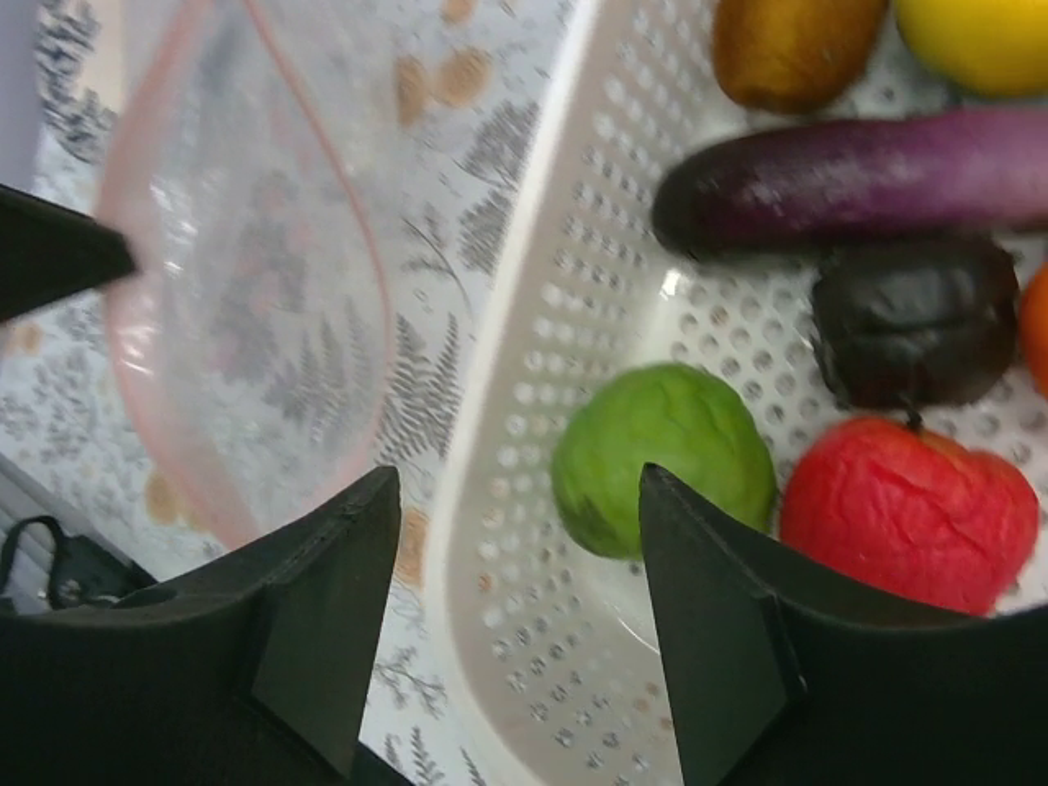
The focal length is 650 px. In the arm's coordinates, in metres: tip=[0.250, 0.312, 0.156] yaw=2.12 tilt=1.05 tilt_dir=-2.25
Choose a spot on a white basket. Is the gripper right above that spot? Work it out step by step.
White basket: pixel (544, 631)
Spot straight below the gripper: (608, 477)
Offset right in the image ~ -0.043 m
Offset up in the image ~ -0.059 m
Image right, in the arm's axes = (cos(yaw), sin(yaw)) = (cos(2.12), sin(2.12)) = (-0.522, 0.853)
Image up, in the arm's axes = (-sin(yaw), cos(yaw)) = (-0.853, -0.522)
Move = offset right * image right + offset up * image up = -0.043 * (-0.522, 0.853) + (-0.059) * (-0.853, -0.522) = (0.073, -0.006) m
Goal = tip + move = (0.250, 0.312) + (0.073, -0.006) = (0.323, 0.306) m
Distance to move = sqrt(0.073**2 + (-0.006)**2) = 0.073 m
Lined up (within 0.02 m)? 0.073 >= 0.02, so no
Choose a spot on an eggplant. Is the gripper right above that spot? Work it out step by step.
Eggplant: pixel (831, 184)
Spot straight below the gripper: (608, 477)
Offset right in the image ~ 0.062 m
Offset up in the image ~ 0.090 m
Image right, in the arm's axes = (cos(yaw), sin(yaw)) = (cos(2.12), sin(2.12)) = (-0.522, 0.853)
Image up, in the arm's axes = (-sin(yaw), cos(yaw)) = (-0.853, -0.522)
Move = offset right * image right + offset up * image up = 0.062 * (-0.522, 0.853) + 0.090 * (-0.853, -0.522) = (-0.109, 0.006) m
Goal = tip + move = (0.250, 0.312) + (-0.109, 0.006) = (0.141, 0.318) m
Distance to move = sqrt((-0.109)**2 + 0.006**2) = 0.109 m
Lined up (within 0.02 m)? 0.109 >= 0.02, so no
